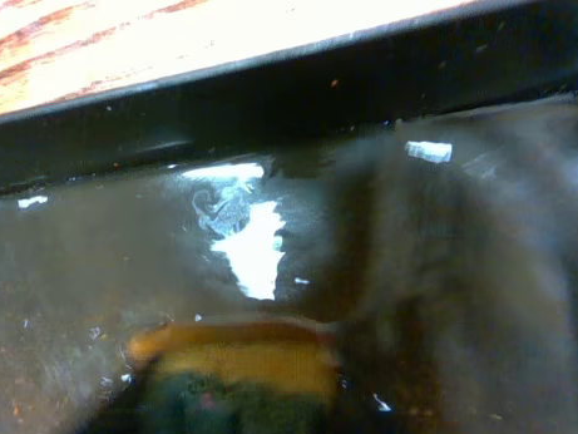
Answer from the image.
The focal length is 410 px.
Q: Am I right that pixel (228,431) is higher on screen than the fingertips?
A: nope
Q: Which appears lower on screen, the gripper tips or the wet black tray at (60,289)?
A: the gripper tips
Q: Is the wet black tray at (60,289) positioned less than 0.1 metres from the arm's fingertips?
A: yep
